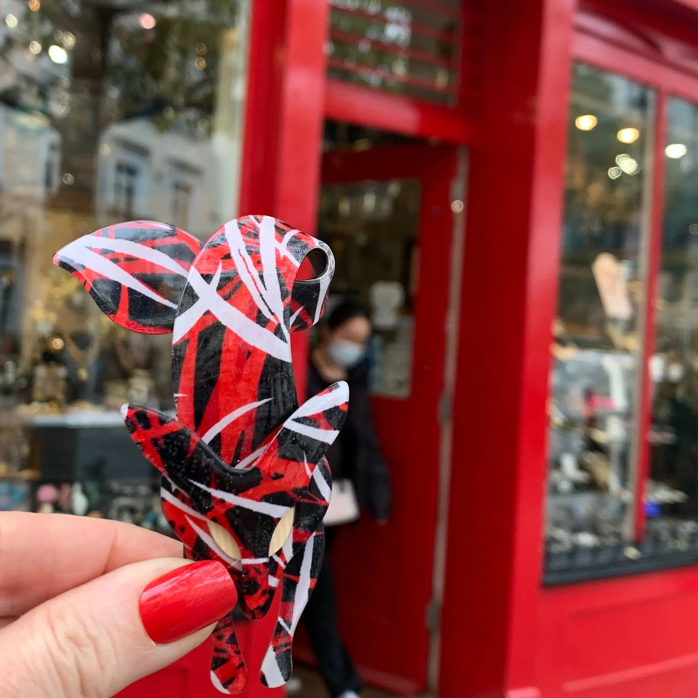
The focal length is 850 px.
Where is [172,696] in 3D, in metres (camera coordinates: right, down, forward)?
(-0.69, 1.36, 3.38)

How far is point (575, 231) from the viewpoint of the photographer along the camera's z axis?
15.4 ft

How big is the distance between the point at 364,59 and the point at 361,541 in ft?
8.70

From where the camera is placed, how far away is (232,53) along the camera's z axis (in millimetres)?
3664

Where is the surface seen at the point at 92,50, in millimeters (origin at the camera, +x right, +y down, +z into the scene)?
(-1081, -1259, 3491)

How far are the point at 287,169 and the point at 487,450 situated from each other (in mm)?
1804

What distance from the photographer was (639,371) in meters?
5.19

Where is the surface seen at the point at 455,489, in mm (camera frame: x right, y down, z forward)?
(548, 726, 4524)

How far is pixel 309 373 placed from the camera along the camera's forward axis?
4.20 m

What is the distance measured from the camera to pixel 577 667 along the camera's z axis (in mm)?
4572

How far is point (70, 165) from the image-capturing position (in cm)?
348

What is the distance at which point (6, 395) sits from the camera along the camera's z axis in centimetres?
332

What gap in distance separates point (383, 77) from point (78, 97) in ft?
4.86

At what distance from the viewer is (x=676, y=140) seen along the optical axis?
17.4 ft

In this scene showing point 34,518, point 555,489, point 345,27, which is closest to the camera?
point 34,518

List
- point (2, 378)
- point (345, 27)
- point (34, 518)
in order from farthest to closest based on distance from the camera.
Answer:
1. point (345, 27)
2. point (2, 378)
3. point (34, 518)

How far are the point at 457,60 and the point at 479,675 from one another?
313 cm

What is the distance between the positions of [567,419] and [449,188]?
4.75 feet

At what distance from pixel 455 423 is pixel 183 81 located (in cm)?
220

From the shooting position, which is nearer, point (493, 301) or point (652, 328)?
point (493, 301)

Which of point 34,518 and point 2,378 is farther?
point 2,378

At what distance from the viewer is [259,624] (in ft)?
11.1

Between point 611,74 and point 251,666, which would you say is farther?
point 611,74
